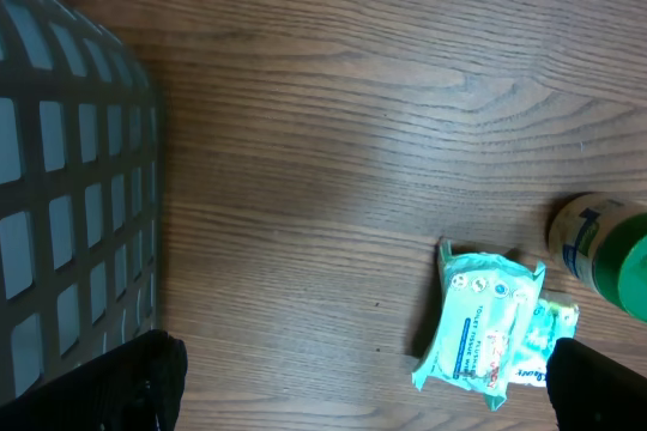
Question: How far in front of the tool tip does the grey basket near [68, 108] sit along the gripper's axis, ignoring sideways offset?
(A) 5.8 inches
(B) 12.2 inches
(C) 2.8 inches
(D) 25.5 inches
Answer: (C)

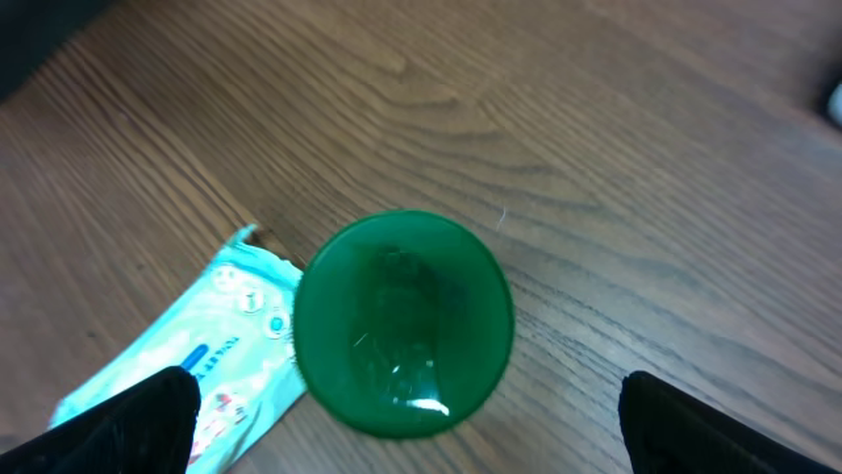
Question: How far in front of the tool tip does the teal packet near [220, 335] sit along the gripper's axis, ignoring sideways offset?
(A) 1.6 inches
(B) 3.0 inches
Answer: (B)

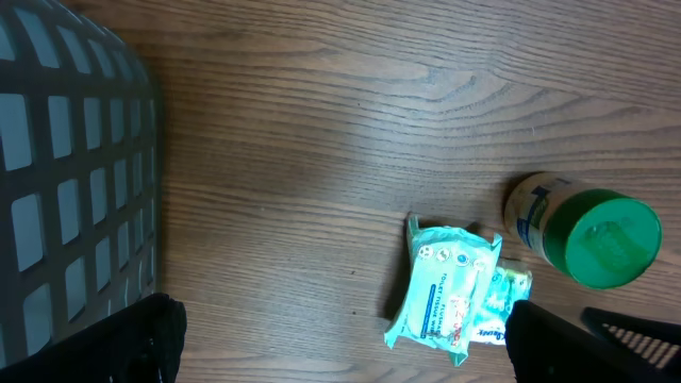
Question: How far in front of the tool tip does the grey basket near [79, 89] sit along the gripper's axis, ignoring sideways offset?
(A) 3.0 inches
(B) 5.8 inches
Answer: (A)

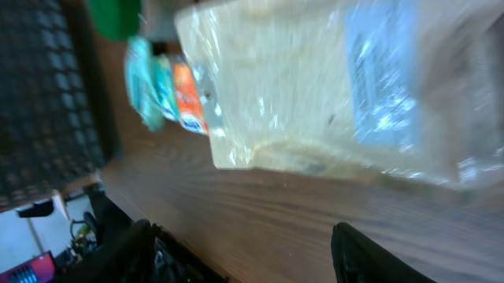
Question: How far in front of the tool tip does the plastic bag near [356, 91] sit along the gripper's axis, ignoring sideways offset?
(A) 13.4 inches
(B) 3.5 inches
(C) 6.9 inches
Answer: (B)

